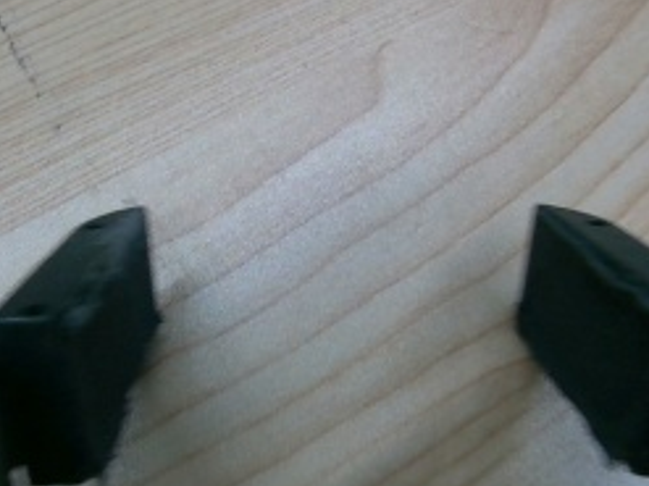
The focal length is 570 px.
camera-to-point (563, 11) distance: 142 millimetres
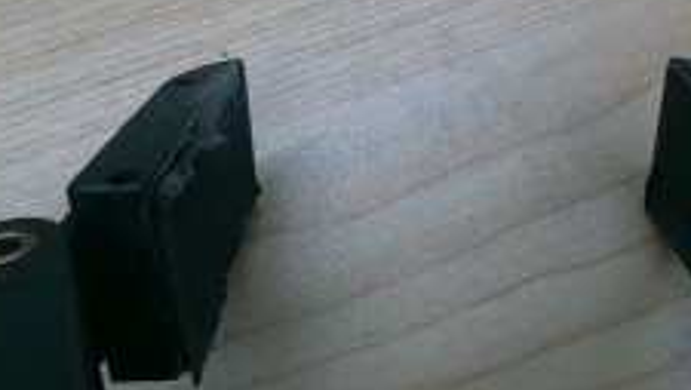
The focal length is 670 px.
camera-to-point (535, 320) distance: 99 millimetres
